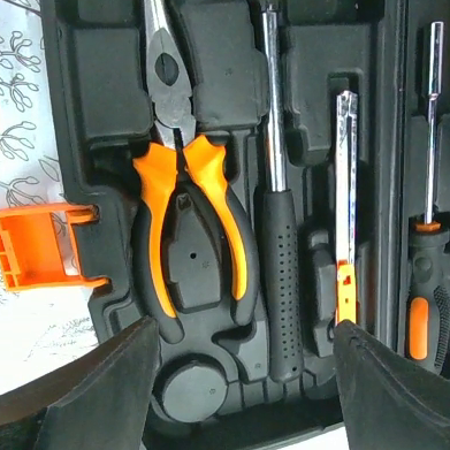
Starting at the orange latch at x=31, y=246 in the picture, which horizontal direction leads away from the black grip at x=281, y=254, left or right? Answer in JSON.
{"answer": "left"}
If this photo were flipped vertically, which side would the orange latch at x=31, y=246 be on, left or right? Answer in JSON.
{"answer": "left"}
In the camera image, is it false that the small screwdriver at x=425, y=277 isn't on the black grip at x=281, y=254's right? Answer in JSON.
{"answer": "yes"}
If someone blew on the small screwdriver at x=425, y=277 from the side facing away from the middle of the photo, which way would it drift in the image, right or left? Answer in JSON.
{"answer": "left"}
